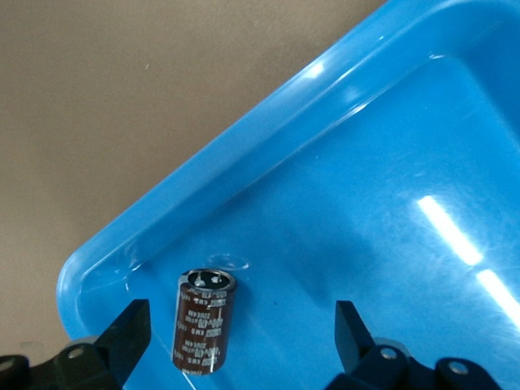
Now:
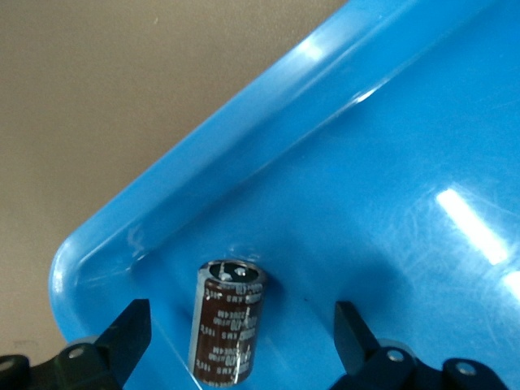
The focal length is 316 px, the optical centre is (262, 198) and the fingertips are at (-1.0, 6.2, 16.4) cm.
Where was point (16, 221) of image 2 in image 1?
[23, 232]
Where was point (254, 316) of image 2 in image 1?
[220, 317]
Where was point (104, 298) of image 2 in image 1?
[104, 303]
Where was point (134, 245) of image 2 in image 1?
[129, 258]
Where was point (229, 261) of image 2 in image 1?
[206, 270]
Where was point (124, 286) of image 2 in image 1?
[121, 292]
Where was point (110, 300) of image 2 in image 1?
[108, 304]
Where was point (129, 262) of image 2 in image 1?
[126, 272]
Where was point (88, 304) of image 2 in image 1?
[91, 309]
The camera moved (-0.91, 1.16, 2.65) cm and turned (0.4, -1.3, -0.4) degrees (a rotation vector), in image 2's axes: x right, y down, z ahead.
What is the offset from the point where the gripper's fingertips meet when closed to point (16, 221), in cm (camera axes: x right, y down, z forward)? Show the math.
In image 1: (23, 232)
Lens distortion: small
Corrected for the turn = (23, 232) rotated by (-0.4, 1.3, 0.4) degrees = (34, 232)
Parallax in x = 34 - 16 = 18 px
Pixels from centre = 34 - 262 = -228 px
Depth = (focal length * move right - pixels from centre * move ahead) / parallax = (316 * (-0.91) - (-228) * 2.65) / 18 = (-287.56 - (-604.2)) / 18 = 316.64 / 18 = 17.6 cm
Right of the camera ~ -13.9 cm
Down from the camera ~ 1.3 cm
Offset = (right, down, depth) - fingertips = (-13.9, 1.3, 17.6) - (-1.0, 6.2, 16.4) = (-12.9, -4.9, 1.2) cm
Between the fingers? no
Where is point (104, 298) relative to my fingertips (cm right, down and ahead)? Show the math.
In image 1: (104, 303)
Lens distortion: small
Corrected for the turn = (104, 303) rotated by (-0.4, 1.3, 0.4) degrees = (112, 303)
Parallax in x = 112 - 104 = 8 px, too small to triangulate
Depth ~ 15.0 cm
Right of the camera = (x - centre x) * depth / focal length = (104 - 262) * 15.0 / 316 = -7.5 cm
Down from the camera = (y - centre y) * depth / focal length = (298 - 198) * 15.0 / 316 = 4.7 cm
Offset = (right, down, depth) - fingertips = (-7.5, 4.7, 15.0) - (-1.0, 6.2, 16.4) = (-6.5, -1.5, -1.4) cm
Between the fingers? no
